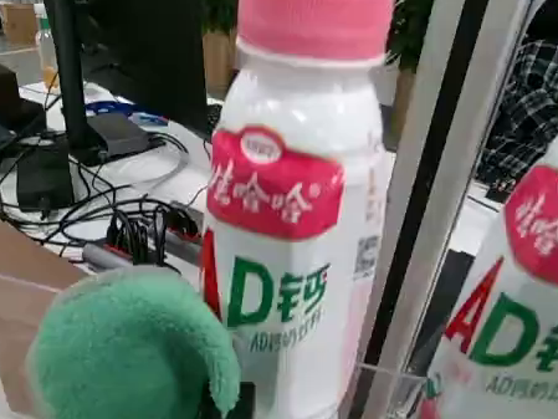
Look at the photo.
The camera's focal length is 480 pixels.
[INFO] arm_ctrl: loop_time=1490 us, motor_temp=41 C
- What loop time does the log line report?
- The log line reports a loop time of 1490 us.
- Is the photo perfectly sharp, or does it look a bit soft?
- A bit soft and grainy
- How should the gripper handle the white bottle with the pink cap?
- Grip it gently around the body and keep it upright so that it isn't squashed or tipped over.
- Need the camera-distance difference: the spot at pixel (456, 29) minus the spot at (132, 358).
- by 3.6 inches
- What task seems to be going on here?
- The gripper seems to be reaching towards a white drink bottle with a pink cap, perhaps to pick it up.
